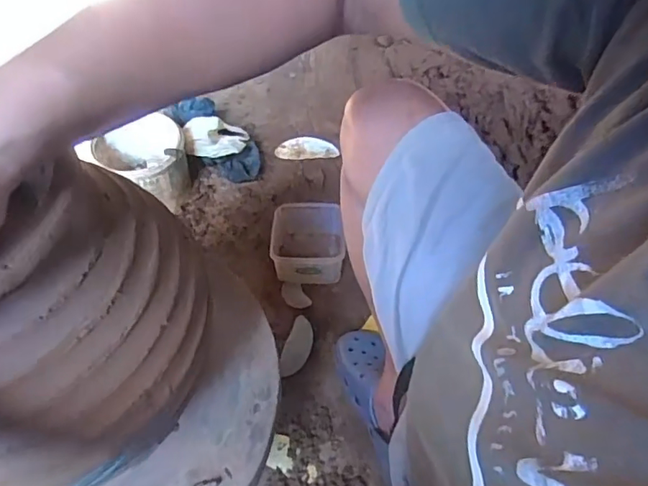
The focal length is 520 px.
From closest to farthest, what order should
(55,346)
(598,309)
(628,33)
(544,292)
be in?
(598,309), (628,33), (544,292), (55,346)

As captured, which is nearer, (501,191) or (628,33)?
(628,33)

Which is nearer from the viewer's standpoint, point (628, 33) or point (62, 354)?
point (628, 33)

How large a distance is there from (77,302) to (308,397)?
550 millimetres

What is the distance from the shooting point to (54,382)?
0.324 metres

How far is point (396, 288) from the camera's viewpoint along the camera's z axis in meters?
0.560

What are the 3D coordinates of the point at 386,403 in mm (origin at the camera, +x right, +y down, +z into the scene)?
(85, 220, 715)

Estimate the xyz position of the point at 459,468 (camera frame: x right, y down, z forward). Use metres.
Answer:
(0.082, 0.136, 0.317)

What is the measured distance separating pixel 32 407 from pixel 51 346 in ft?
0.130

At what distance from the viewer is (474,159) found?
570 millimetres

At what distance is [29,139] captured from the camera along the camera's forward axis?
25.9 centimetres

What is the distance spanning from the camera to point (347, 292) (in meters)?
0.934

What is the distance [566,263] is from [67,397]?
12.14 inches

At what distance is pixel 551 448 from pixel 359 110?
0.439 meters

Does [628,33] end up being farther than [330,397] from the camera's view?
No

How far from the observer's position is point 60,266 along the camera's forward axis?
325 mm

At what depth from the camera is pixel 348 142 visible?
602 millimetres

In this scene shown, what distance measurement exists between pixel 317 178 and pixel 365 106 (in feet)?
1.712

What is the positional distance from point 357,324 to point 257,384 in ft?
1.184

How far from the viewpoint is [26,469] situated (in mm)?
341

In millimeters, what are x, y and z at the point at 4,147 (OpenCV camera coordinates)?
(-159, -48, 254)

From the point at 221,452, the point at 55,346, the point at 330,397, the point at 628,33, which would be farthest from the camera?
the point at 330,397

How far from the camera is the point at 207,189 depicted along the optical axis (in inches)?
42.55
